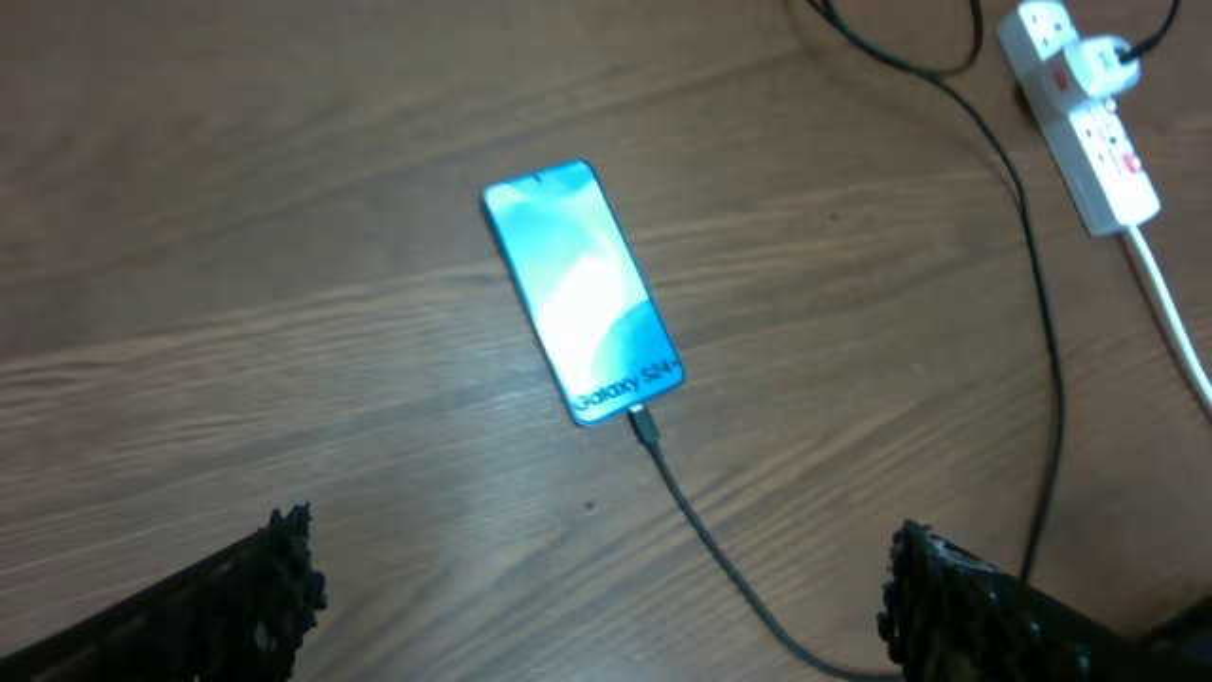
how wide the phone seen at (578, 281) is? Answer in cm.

around 7.3 centimetres

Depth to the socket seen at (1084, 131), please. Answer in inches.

around 19.8 inches

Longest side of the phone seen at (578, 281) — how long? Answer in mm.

around 156 millimetres

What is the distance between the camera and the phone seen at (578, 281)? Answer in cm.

around 37.9 centimetres

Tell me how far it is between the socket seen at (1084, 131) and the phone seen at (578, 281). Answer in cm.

around 45.1 centimetres

